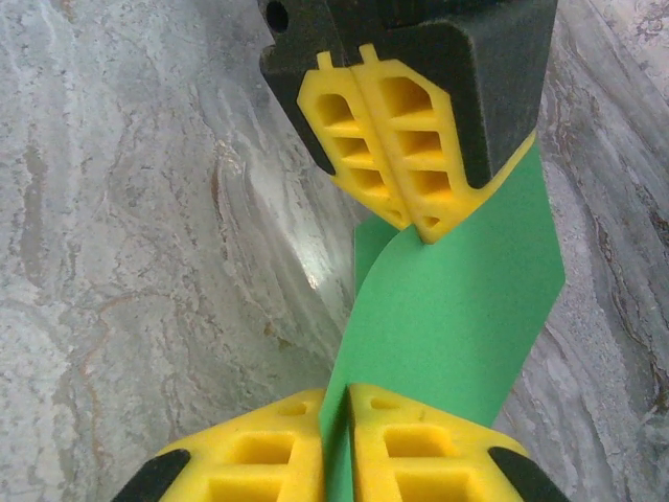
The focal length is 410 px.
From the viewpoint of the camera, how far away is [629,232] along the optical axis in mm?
296

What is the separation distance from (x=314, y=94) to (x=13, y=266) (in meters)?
0.099

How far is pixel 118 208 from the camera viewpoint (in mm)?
136

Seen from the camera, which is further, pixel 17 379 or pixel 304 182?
pixel 304 182

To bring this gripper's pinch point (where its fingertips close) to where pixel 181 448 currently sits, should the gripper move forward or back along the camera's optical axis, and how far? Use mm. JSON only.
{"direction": "back", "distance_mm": 28}

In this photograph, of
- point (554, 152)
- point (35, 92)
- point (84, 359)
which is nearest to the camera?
point (84, 359)

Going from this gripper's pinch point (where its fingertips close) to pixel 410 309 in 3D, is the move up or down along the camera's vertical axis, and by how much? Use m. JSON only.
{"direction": "up", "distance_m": 0.018}

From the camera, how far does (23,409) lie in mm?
105

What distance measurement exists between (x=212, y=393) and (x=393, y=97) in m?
0.101

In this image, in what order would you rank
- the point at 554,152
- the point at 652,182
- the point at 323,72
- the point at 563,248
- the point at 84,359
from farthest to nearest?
1. the point at 652,182
2. the point at 554,152
3. the point at 563,248
4. the point at 84,359
5. the point at 323,72

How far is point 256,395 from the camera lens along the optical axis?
133 mm

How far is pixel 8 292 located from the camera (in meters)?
0.113

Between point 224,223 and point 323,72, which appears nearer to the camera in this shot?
point 323,72

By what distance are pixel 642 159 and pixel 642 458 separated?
266 mm

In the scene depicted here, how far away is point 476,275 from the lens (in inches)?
6.02

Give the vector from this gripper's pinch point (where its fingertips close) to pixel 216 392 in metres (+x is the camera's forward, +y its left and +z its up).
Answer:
(0.035, 0.039, -0.009)

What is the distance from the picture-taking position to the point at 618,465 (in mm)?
198

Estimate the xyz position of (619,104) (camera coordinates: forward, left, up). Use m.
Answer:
(0.385, -0.270, 0.140)

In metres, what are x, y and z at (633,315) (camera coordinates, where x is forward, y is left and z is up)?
(0.256, -0.189, -0.040)

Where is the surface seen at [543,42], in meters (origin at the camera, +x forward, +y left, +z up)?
(0.095, -0.049, 0.049)

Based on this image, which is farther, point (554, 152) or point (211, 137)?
point (554, 152)

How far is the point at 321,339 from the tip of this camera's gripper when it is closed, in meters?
0.059

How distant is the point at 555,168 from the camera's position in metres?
0.280

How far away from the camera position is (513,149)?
96mm

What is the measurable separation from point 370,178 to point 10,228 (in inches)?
4.20

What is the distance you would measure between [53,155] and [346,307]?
0.114 m

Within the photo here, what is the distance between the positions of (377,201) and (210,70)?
108 mm
